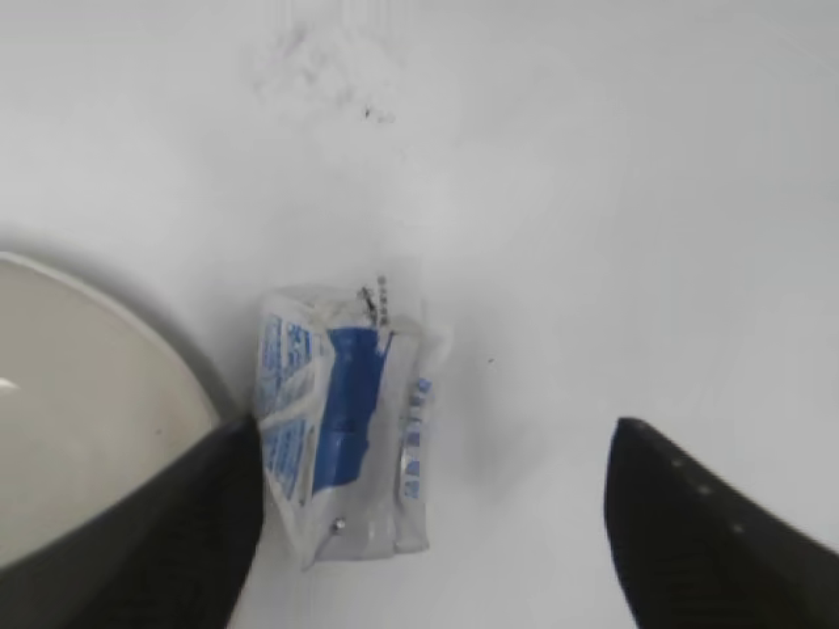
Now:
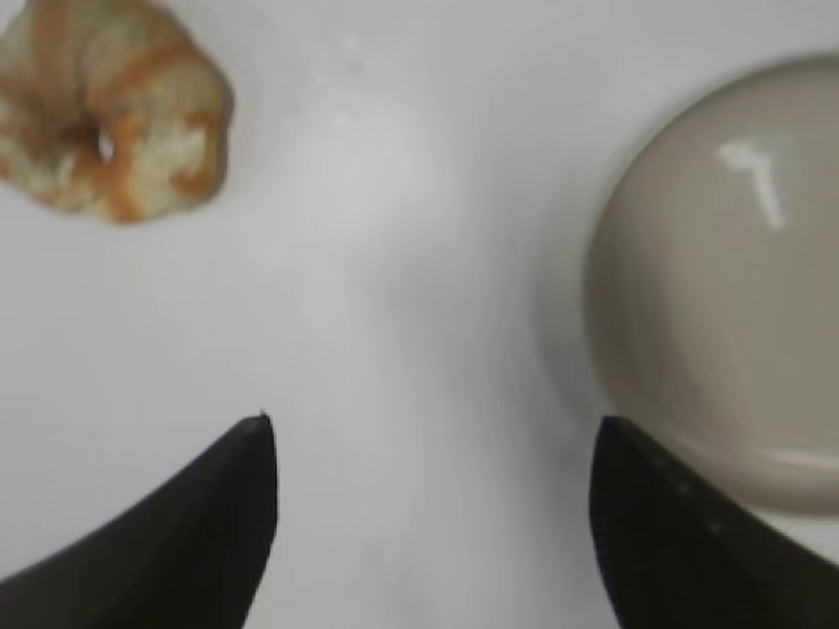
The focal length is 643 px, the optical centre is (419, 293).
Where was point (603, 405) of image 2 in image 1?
out of view
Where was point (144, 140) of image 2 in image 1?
out of view
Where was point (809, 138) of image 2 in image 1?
[20, 323]
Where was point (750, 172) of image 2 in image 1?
out of view
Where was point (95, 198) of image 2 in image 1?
out of view
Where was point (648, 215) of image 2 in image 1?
out of view
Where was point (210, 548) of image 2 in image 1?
on the gripper
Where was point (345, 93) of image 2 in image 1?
out of view
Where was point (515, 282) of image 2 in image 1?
out of view
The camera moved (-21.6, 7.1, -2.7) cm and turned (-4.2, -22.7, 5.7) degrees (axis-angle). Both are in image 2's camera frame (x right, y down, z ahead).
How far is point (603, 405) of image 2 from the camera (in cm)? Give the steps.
Same point in image 1: out of view, so can't triangulate
Estimated depth: about 32.9 cm
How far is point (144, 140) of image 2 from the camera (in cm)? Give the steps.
Same point in image 1: out of view, so can't triangulate
Estimated depth: about 28.2 cm
